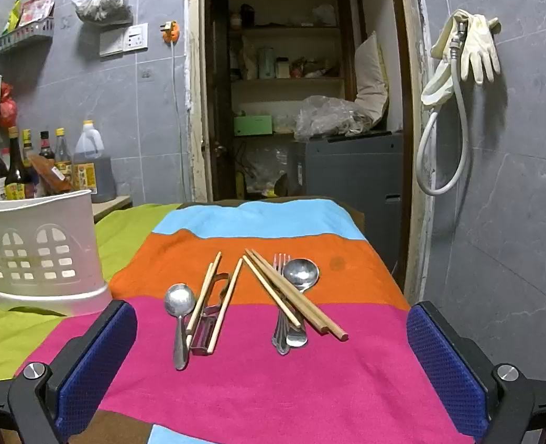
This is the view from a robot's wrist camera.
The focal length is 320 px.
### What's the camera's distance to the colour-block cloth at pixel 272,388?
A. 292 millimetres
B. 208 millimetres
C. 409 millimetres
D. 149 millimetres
B

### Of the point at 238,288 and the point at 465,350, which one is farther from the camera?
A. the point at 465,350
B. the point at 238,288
B

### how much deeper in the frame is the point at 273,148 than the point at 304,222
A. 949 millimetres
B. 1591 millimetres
B

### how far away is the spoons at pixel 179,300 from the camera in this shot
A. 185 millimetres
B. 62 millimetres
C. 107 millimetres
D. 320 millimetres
D

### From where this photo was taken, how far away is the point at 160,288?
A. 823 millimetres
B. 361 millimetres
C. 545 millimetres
B

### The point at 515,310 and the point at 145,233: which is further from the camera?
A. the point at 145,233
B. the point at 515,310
B

